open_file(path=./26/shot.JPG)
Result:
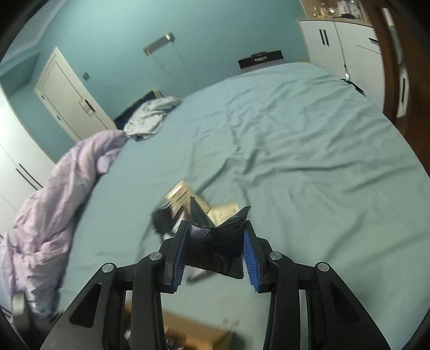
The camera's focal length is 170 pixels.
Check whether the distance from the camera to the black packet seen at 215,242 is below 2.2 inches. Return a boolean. False
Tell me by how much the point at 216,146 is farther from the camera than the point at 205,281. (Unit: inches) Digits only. 7.1
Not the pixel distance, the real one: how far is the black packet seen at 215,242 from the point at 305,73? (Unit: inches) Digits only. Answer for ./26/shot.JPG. 27.3
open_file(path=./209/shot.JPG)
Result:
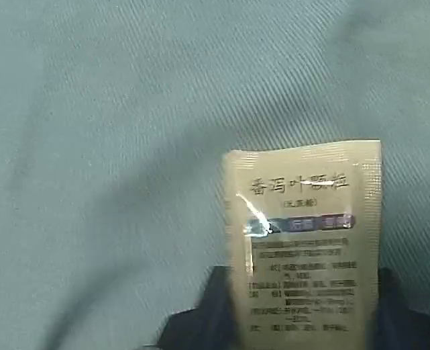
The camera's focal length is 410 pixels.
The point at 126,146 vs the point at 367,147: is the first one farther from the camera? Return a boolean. True
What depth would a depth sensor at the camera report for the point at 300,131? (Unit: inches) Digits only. 4.2
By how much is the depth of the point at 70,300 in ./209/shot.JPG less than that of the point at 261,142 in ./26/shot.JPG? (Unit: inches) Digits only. 9.0
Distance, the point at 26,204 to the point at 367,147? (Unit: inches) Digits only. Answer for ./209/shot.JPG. 4.0
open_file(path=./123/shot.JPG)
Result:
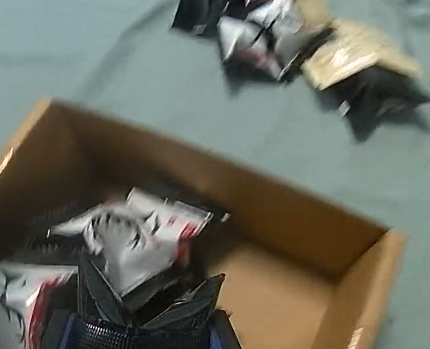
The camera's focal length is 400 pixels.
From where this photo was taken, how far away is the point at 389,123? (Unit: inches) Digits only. 10.1
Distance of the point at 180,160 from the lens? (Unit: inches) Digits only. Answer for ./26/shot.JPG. 17.2
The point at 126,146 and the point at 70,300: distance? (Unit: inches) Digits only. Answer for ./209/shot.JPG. 1.9
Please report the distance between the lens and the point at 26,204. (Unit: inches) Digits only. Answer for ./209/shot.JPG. 4.8
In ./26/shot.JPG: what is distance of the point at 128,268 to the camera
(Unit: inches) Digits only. 2.5
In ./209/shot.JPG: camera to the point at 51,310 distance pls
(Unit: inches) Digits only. 4.5
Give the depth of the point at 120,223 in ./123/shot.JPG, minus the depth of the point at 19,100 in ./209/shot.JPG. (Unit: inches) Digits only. 2.0
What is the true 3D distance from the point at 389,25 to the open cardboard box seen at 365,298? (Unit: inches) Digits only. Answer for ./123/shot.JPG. 10.5
